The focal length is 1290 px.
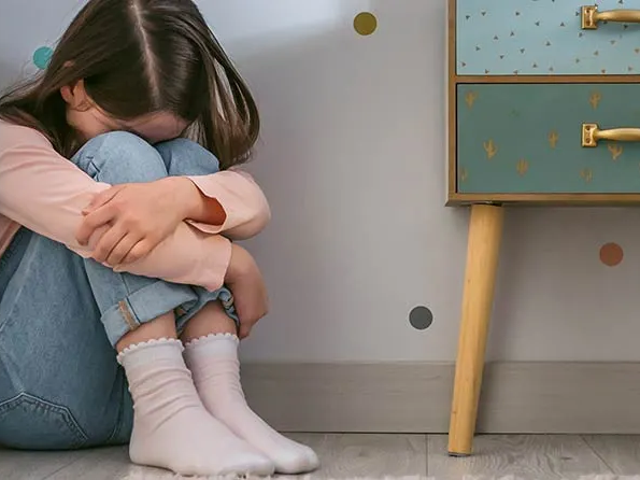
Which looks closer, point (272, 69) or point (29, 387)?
point (29, 387)

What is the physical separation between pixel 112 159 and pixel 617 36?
0.56 meters

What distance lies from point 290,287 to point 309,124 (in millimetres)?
214

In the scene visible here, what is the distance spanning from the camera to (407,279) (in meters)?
1.67

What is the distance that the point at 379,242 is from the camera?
1.67 m

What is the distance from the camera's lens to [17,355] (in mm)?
1377

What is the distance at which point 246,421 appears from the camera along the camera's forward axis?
1319 millimetres

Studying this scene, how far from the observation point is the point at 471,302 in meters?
1.47

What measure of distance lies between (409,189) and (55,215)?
0.52 meters

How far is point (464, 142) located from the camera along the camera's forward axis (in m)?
1.39

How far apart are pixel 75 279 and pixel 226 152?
0.27m

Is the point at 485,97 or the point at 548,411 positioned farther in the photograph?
the point at 548,411

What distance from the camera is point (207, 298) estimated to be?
4.47 feet

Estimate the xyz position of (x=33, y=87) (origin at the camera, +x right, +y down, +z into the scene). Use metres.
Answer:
(-0.33, -0.17, 1.46)

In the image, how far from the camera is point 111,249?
50.8 inches

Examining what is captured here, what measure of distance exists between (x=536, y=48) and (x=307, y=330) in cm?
50

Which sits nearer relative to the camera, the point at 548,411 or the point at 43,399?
the point at 43,399

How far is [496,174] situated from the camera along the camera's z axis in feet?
4.57

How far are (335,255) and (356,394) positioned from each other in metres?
0.18

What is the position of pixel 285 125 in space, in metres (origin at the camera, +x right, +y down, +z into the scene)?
(-0.04, -0.15, 1.67)

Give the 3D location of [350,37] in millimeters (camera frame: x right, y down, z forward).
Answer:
(39, -263, 1666)
